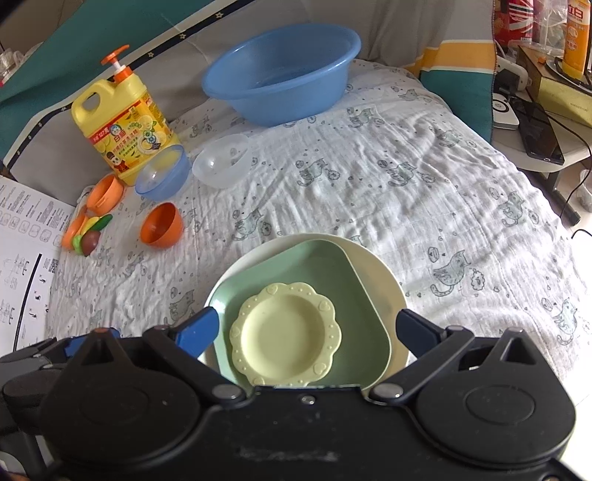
Looking through the camera, the point at x=93, y=368 is about 5 cm away.
Of the point at x=360, y=360 and the point at x=80, y=313, the one nearer the lens is the point at x=360, y=360.
In this image, the depth of the point at x=419, y=60 is roughly 45 cm.
